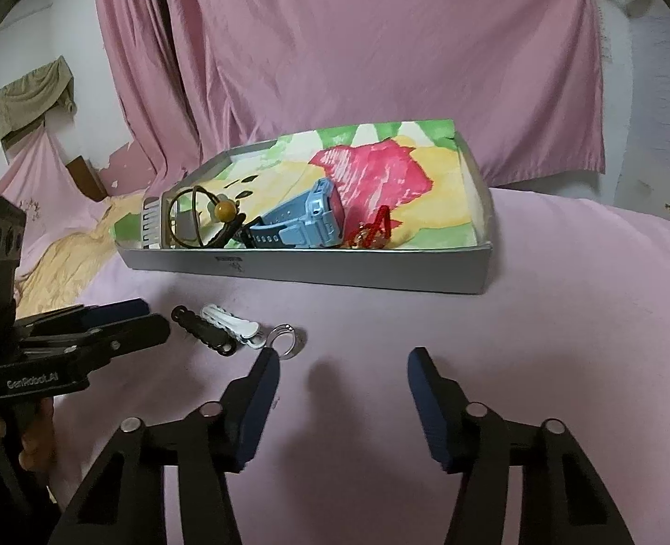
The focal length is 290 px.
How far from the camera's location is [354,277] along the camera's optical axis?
171 mm

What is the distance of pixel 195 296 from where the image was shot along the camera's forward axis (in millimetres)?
202

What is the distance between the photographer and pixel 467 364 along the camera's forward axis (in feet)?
0.42

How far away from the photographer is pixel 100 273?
0.899ft

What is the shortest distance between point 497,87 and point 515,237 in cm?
83.0

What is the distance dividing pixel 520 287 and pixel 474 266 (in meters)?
0.05

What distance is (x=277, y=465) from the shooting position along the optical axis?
10.7 centimetres

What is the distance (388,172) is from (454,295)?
17.8 cm

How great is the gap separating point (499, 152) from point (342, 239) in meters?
0.86

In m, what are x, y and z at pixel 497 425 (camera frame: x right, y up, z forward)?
(0.045, -0.043, 0.062)

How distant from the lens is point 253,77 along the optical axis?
79.9 cm

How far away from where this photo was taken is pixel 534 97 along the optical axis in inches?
24.23

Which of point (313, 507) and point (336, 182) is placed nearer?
point (313, 507)

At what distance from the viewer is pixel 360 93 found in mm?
805

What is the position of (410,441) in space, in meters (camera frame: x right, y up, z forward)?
(0.033, -0.074, 0.106)

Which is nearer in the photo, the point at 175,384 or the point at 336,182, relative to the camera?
the point at 175,384

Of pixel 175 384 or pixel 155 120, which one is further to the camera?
pixel 155 120
